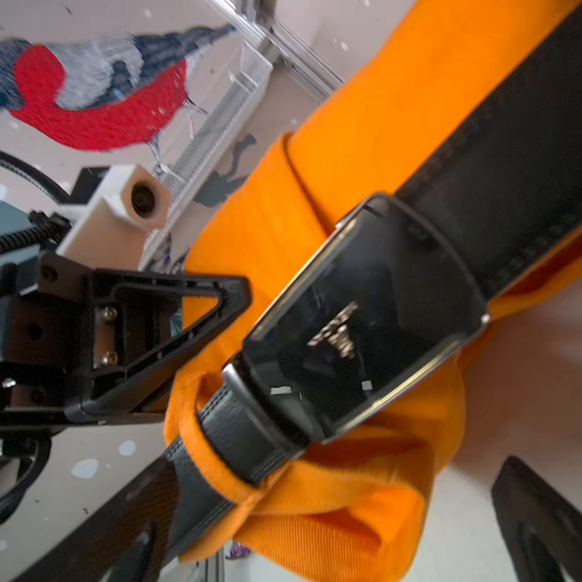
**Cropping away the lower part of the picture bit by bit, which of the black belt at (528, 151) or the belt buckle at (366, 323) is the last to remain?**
the black belt

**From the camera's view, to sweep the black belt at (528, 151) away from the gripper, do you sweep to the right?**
yes

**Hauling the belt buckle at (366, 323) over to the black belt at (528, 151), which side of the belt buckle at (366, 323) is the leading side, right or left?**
right

